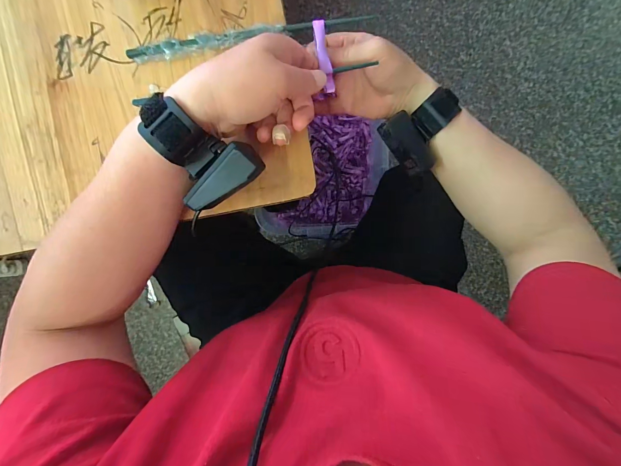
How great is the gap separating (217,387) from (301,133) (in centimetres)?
23.8

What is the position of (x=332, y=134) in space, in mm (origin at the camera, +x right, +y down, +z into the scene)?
(60, -269, 797)

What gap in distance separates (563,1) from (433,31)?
1.596ft

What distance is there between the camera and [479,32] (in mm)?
1024

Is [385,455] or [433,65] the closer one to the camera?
[385,455]

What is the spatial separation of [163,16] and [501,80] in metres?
1.132

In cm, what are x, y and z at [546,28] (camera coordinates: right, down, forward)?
(83.1, -71.7, 103.0)

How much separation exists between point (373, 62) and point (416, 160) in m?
0.110

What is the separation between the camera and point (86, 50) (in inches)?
11.27

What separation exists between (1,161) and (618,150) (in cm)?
157.8

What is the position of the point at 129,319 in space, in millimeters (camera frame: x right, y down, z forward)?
(-639, 304, 1037)

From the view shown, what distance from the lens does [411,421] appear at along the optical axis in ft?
0.593

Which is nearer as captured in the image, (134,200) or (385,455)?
(385,455)

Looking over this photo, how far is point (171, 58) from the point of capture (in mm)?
284

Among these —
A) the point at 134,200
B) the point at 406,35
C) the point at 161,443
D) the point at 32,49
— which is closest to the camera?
the point at 161,443

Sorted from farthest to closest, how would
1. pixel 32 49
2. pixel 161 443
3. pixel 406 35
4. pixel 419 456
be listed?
pixel 406 35, pixel 32 49, pixel 161 443, pixel 419 456

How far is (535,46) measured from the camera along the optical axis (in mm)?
1024

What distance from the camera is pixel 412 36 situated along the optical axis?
39.75 inches

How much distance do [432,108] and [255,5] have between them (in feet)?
0.676

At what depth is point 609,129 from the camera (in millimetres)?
1025

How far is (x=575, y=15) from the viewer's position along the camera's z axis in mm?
1032

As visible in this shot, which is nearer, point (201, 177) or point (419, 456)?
point (419, 456)

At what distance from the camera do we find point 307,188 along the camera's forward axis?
0.295 metres
